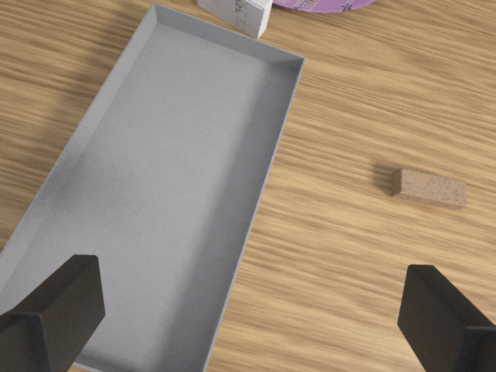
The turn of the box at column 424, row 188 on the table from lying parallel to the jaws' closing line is 8 deg.
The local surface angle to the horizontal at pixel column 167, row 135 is 0 deg.
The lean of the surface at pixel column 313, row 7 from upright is 69 deg.
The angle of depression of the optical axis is 69 deg.
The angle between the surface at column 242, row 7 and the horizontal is 90 deg.
